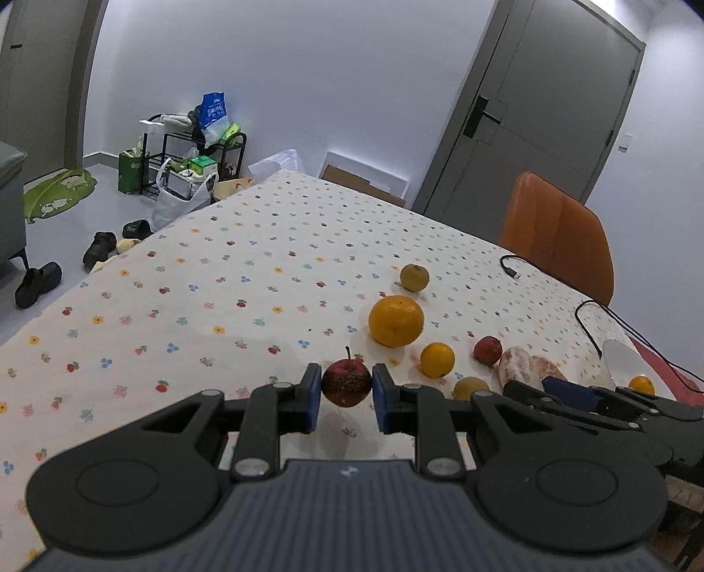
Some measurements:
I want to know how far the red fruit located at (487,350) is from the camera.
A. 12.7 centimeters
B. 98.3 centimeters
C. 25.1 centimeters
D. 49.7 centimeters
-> C
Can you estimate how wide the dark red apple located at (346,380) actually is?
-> 2.1 centimeters
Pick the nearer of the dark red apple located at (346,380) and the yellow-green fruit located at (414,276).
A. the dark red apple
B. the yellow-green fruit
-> A
